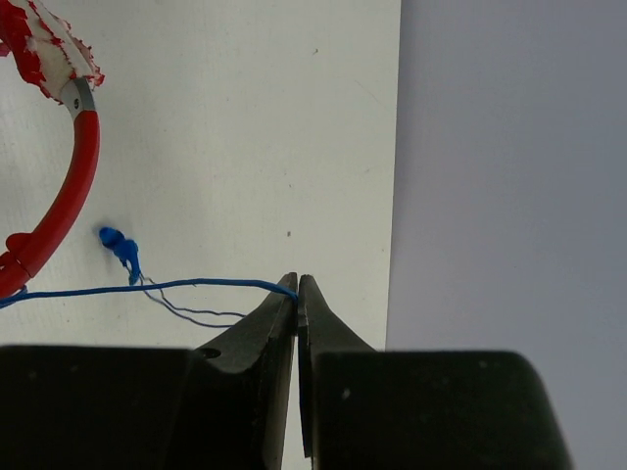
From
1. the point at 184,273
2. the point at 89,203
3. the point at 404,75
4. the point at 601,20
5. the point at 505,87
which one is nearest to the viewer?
the point at 89,203

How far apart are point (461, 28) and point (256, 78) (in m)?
0.285

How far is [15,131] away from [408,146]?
464mm

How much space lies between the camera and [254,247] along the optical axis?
41.1 centimetres

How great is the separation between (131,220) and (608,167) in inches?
18.73

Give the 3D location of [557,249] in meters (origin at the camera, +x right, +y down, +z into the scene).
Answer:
(0.291, 0.010, 0.452)

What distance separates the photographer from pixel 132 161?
0.307 meters

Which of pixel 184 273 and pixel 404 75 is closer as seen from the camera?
pixel 184 273

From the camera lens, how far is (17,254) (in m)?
0.127

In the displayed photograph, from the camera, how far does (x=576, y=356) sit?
46.2 cm

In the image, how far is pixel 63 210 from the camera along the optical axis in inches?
5.42

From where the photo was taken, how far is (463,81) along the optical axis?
0.489 m

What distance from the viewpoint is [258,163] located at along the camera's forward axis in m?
0.395

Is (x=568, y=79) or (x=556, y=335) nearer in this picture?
(x=568, y=79)

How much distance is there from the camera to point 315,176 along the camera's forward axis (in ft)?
1.502

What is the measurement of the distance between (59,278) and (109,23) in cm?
19.2

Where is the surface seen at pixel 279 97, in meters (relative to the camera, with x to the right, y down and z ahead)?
(-0.036, -0.150, 0.399)
